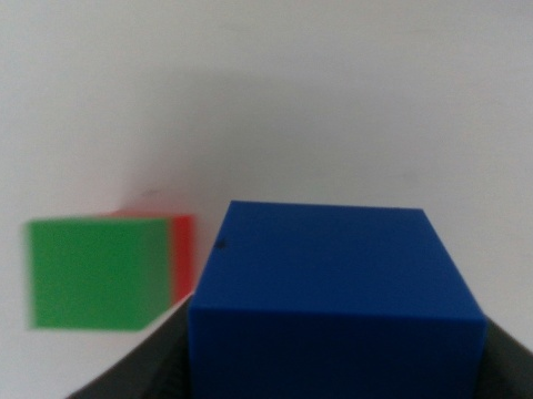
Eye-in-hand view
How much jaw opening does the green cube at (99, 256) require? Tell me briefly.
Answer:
It measures about 0.062 m.
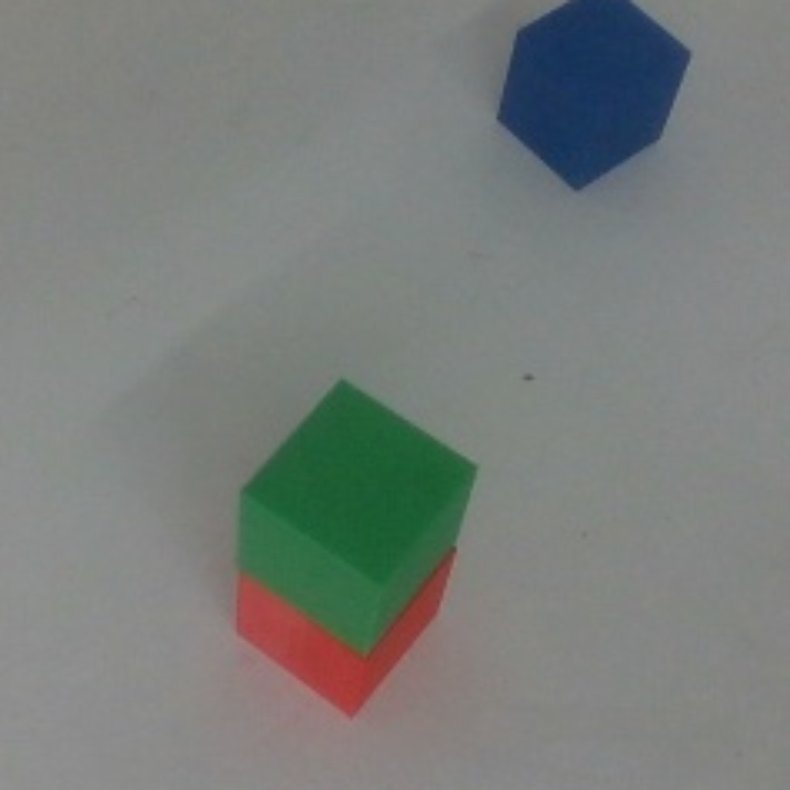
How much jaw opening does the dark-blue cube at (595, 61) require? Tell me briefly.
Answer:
It measures about 0.072 m.
